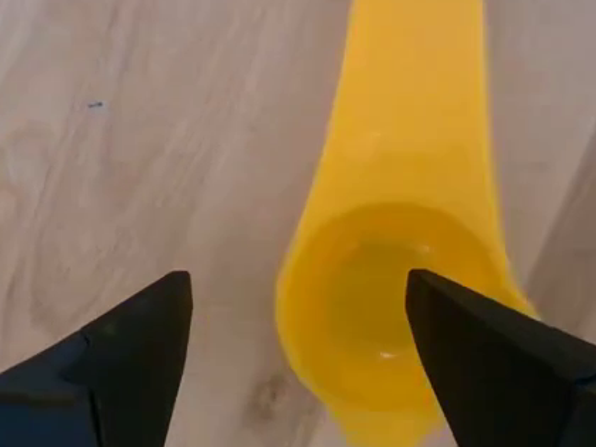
The distance separating the spot at pixel (x=314, y=186) and the yellow measuring cup at (x=390, y=319) is roughly 1.7 in.
As the crow flies, the spot at pixel (x=442, y=283) to the spot at pixel (x=385, y=226) is 1.3 in.
In camera coordinates, the yellow measuring cup at (x=390, y=319) has a depth of 5.2 in.
The camera is separated from the spot at pixel (x=442, y=283) by 3.9 in.
The distance from the camera to the spot at pixel (x=314, y=186) is 5.1 in.
The estimated depth of the spot at pixel (x=385, y=226) from the camera is 5.1 in.
The spot at pixel (x=119, y=24) sits 5.2 in from the camera.
The spot at pixel (x=80, y=102) lies at roughly 5.3 in from the camera.
